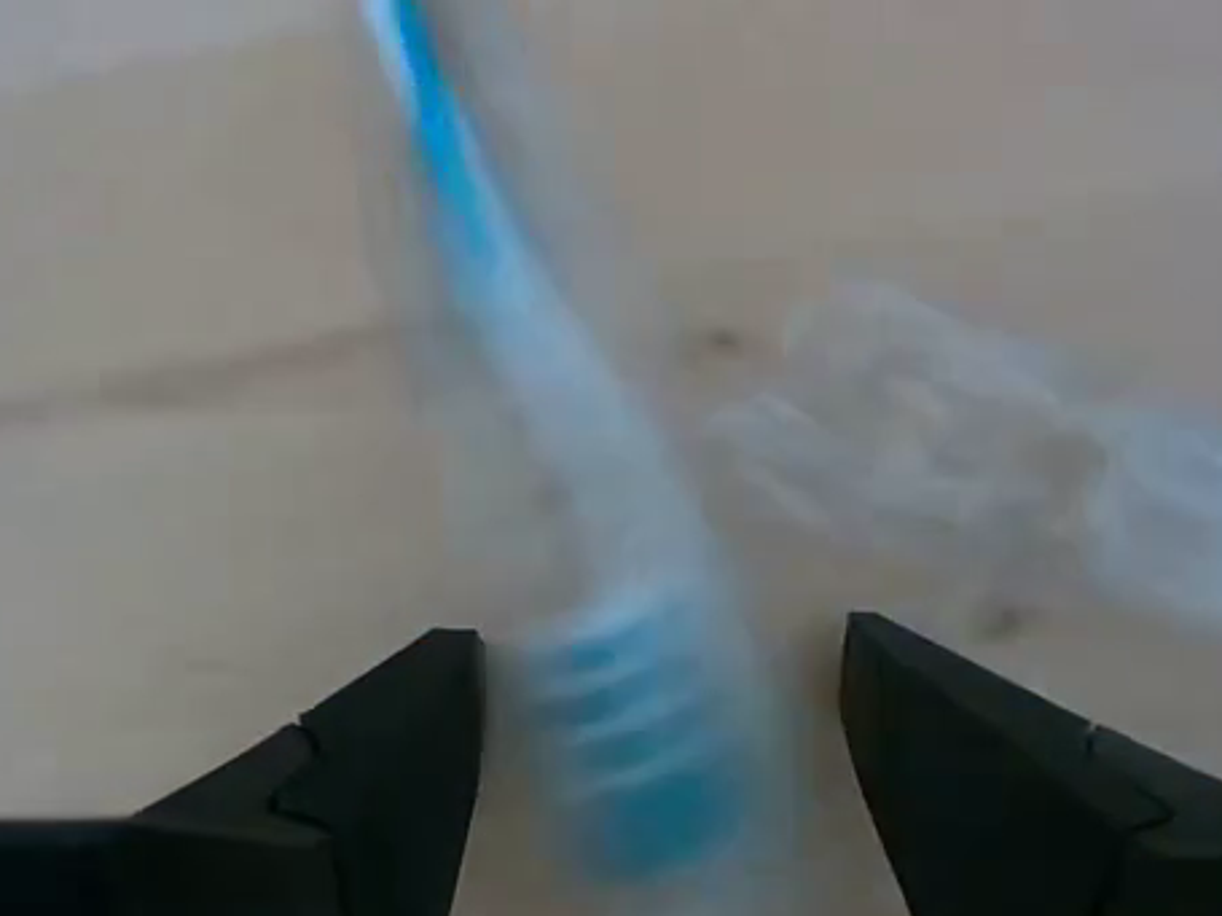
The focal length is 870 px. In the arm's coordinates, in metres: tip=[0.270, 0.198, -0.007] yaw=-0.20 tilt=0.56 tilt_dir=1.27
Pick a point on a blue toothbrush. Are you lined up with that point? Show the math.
Blue toothbrush: pixel (648, 731)
Where the gripper would land: (659, 645)
Gap right in the image ≈ -0.002 m
Gap up in the image ≈ -0.011 m
Image right, in the arm's axes = (cos(yaw), sin(yaw)) = (cos(-0.20), sin(-0.20)) = (0.980, -0.199)
Image up, in the arm's axes = (-sin(yaw), cos(yaw)) = (0.199, 0.980)
Move = gap right × image right + gap up × image up = -0.002 × (0.980, -0.199) + (-0.011) × (0.199, 0.980) = (-0.004, -0.010) m
Goal = tip + move = (0.270, 0.198) + (-0.004, -0.010) = (0.266, 0.188) m
Length of the move = √((-0.004)² + (-0.010)²) = 0.011 m
Lined up (within 0.02 m)? 0.011 < 0.02, so yes
